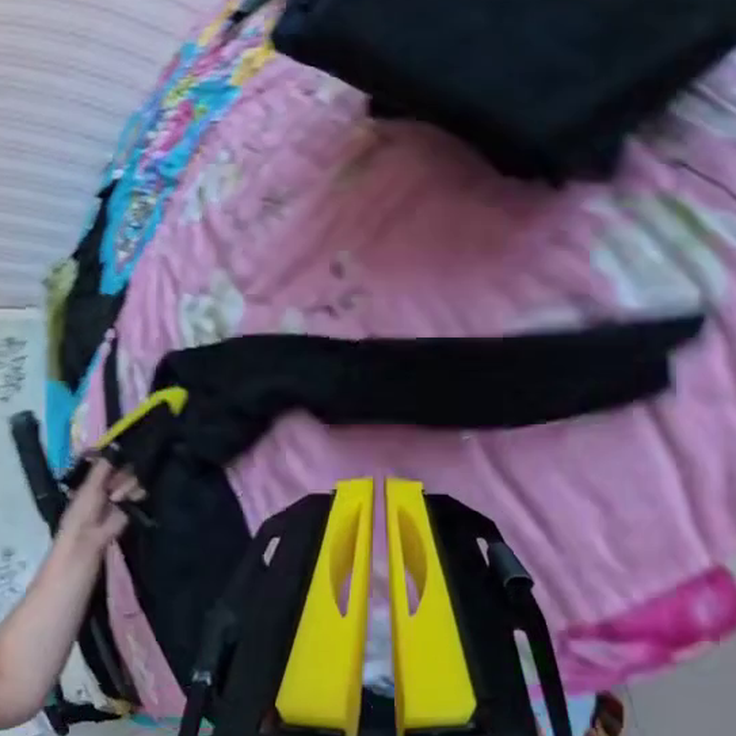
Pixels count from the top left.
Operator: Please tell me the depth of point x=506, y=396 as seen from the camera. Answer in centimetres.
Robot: Around 23.9cm.
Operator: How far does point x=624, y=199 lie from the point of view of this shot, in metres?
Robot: Point x=624, y=199 sits about 0.217m away.
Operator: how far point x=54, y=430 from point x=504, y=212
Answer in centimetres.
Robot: Approximately 169.8cm.
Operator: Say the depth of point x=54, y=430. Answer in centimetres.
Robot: I'd estimate 123.7cm.
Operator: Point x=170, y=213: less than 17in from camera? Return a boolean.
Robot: false
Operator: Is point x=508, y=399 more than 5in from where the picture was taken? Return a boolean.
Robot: true
